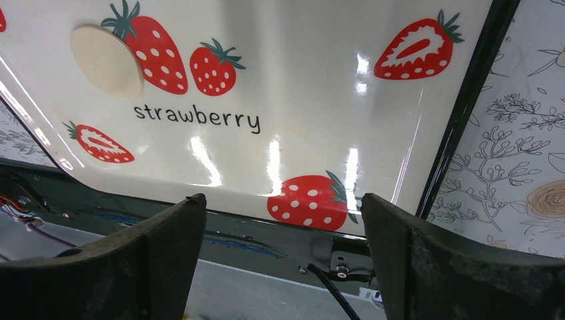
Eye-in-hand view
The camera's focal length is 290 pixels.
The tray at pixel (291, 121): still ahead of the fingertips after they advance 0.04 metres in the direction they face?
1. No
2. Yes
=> 2. Yes
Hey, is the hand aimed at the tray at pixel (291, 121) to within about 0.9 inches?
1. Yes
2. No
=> 1. Yes
